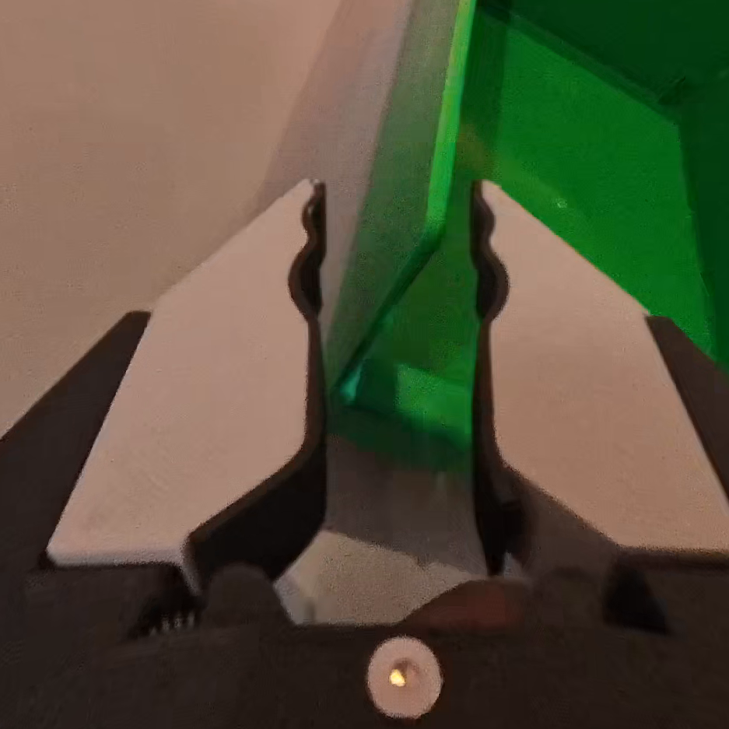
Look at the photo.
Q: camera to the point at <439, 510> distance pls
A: about 0.209 m
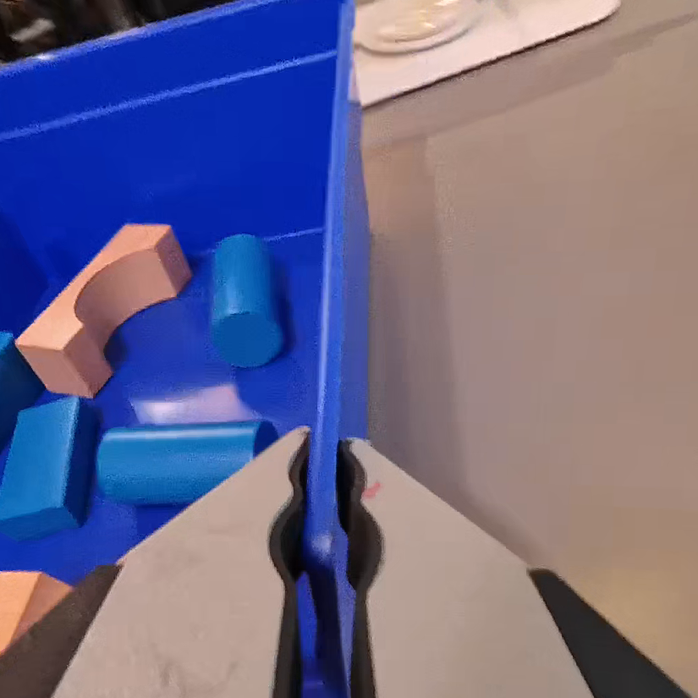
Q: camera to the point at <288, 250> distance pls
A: about 0.357 m
